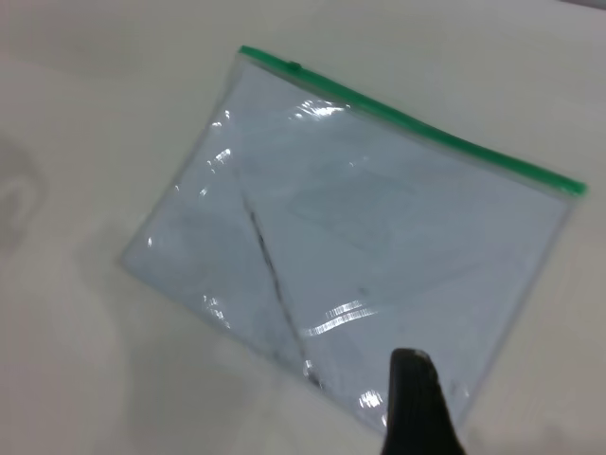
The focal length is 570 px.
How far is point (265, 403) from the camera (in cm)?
42.6
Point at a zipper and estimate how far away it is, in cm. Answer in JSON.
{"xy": [406, 118], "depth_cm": 46.5}
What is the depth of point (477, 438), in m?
0.38
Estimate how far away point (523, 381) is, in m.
0.39
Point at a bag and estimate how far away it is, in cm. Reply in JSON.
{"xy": [359, 227], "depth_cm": 44.9}
